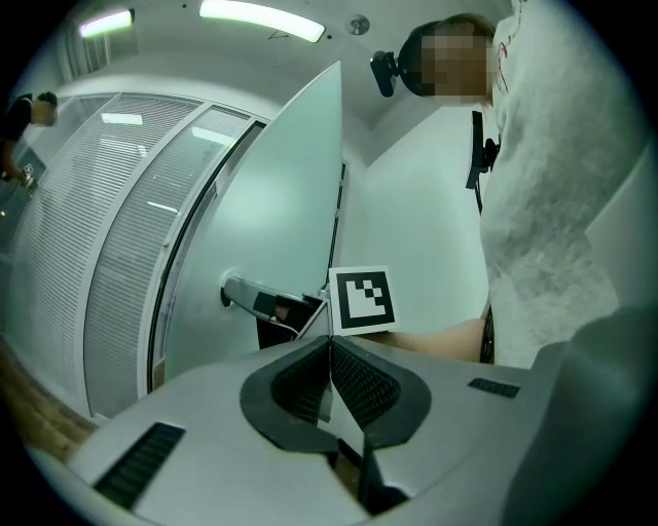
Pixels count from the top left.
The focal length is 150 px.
the spot at pixel (449, 312) z-depth (mm): 546
the spot at pixel (357, 287) camera depth (mm): 143
measured distance the spot at pixel (357, 287) to the spot at pixel (382, 249) (mm): 907
additional distance the spot at pixel (375, 234) beyond the spot at pixel (191, 229) (mm): 471
